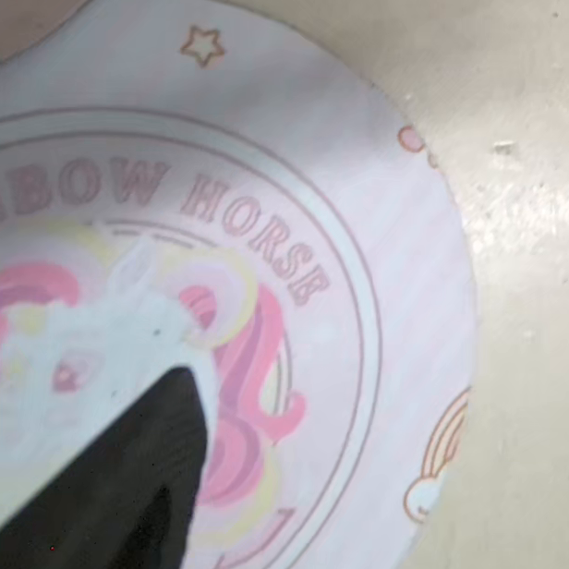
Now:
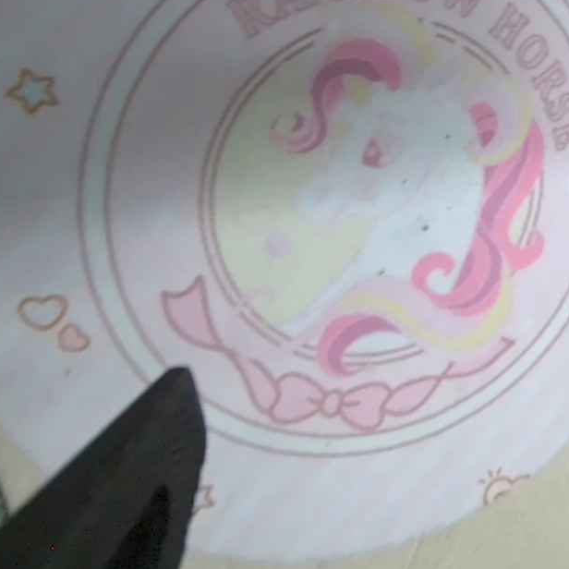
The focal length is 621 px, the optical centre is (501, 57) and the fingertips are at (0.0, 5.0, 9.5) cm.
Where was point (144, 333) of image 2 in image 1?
out of view
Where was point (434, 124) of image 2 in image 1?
[136, 324]
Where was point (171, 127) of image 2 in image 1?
out of view
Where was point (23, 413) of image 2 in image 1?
out of view
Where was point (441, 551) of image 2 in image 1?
out of view
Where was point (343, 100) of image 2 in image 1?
[10, 334]
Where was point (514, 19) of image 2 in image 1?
[210, 189]
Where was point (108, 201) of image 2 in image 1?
out of view
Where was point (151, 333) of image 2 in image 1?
out of view
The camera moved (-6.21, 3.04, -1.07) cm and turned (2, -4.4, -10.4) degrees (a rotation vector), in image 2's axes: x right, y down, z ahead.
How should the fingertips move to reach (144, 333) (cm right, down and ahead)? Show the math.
Match in image 1: out of view, so can't triangulate
Estimated depth ≈ 13.7 cm
Right of the camera ≈ -7.9 cm
Down from the camera ≈ 5.7 cm
From the fingertips = (right, down, depth) - fingertips = (-7.9, 5.7, 13.7) - (0.0, 5.0, 9.5) = (-7.9, 0.7, 4.2) cm
Would closing now pinch that exact spot? no
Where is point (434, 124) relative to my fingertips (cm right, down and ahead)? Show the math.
Match in image 1: (136, 324)
Lens distortion: small
With the camera's turn undone = (136, 324) rotated by (-2, 4.4, 10.4) degrees = (151, 273)
Disparity in x = 151 - 434 = -283 px
Pixels from centre = 151 - 501 = -350 px
Depth = (focal length × move right - pixels from centre × move ahead) / disparity = (621 × (-6.21) - (-350) × (-1.07)) / (-283) = (-3856.41 - 374.5) / (-283) = -4230.91 / (-283) = 15.0 cm
Right of the camera = (x - centre x) × depth / focal length = (434 - 501) × 15.0 / 621 = -1.6 cm
Down from the camera = (y - centre y) × depth / focal length = (124 - 57) × 15.0 / 621 = 1.6 cm
From the fingertips = (right, down, depth) - fingertips = (-1.6, 1.6, 15.0) - (0.0, 5.0, 9.5) = (-1.6, -3.4, 5.5) cm
Would closing now pinch that exact spot? no
